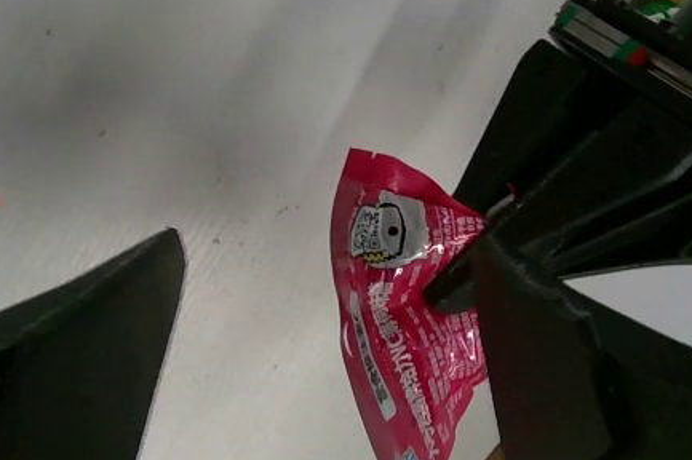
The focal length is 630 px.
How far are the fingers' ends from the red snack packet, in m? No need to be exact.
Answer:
0.04
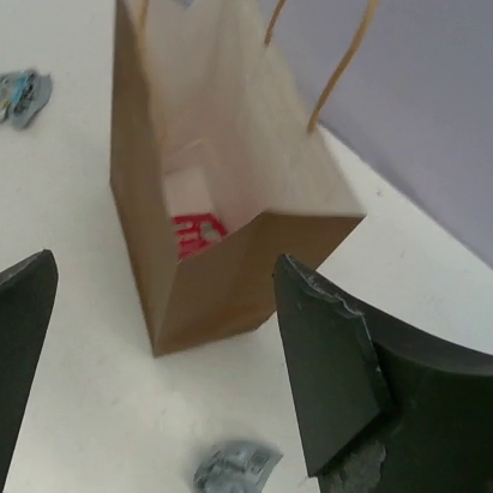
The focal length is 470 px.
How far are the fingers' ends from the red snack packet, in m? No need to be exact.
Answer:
0.36
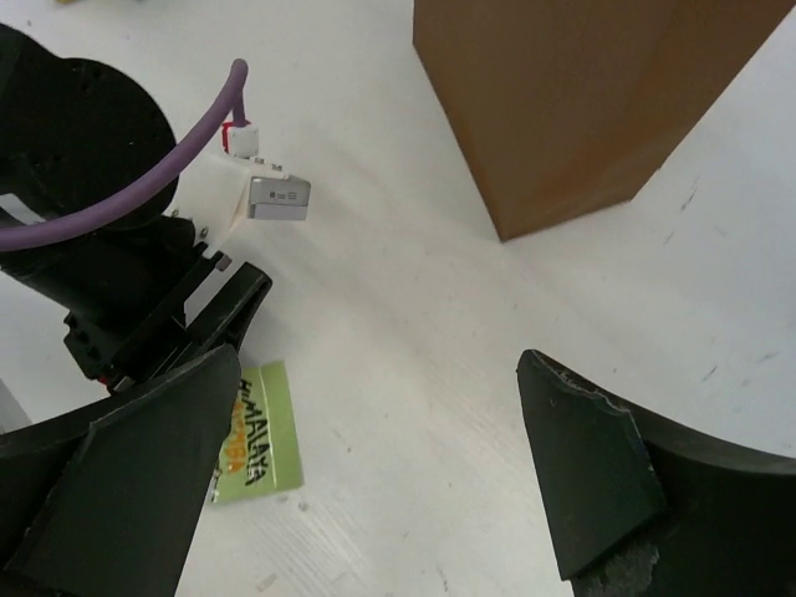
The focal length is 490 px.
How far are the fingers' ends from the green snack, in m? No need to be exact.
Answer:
0.22
